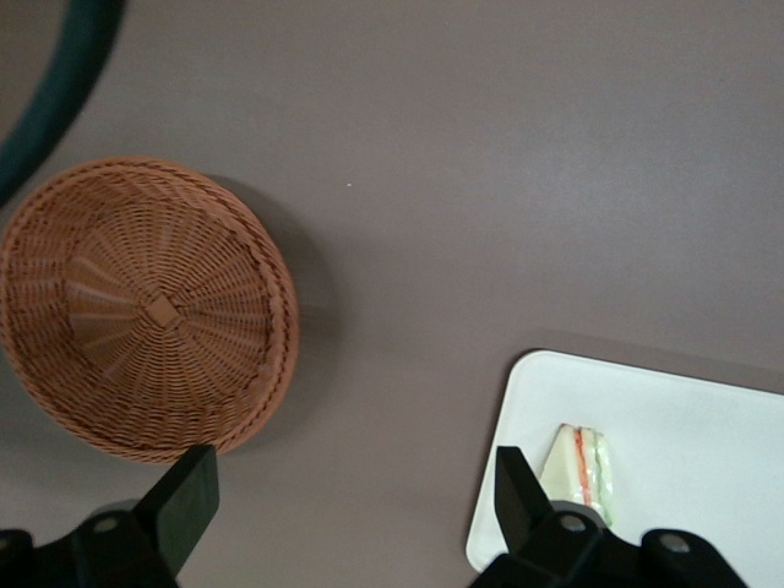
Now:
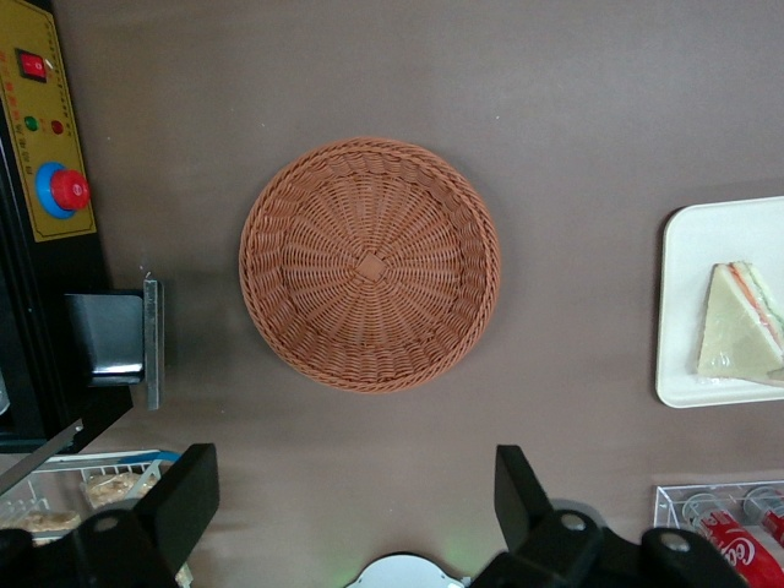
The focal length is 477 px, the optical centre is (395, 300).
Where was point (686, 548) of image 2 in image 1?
on the gripper
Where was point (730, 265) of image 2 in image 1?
[578, 430]
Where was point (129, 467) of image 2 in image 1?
out of view
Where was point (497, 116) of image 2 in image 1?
[350, 184]
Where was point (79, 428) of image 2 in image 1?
out of view
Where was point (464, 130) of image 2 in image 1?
[309, 188]
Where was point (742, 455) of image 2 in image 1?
out of view
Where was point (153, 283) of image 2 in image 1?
out of view
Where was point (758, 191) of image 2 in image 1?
[627, 356]
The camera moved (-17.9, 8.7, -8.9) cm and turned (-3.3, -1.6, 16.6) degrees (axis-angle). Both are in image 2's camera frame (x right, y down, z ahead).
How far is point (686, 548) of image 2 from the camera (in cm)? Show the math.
Match in image 1: it moves with the camera, so can't triangulate
Estimated depth ≈ 9.3 cm
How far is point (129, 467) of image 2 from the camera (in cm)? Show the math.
Match in image 1: out of view, so can't triangulate
Estimated depth ≈ 66.8 cm
